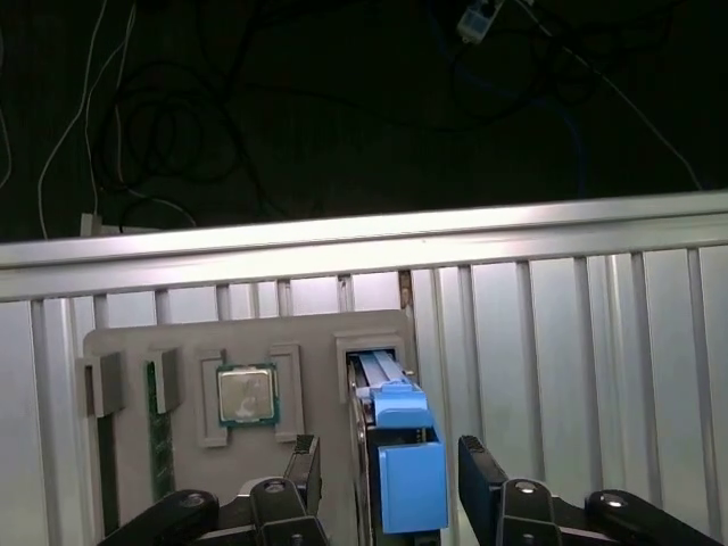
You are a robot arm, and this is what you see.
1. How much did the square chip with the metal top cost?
Can't tell from the photo.
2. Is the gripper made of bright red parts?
No, it's black.
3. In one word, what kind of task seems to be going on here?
Assembly
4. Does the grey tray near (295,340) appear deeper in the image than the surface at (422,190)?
nope
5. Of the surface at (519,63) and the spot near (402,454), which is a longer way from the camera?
Looks like the surface at (519,63).
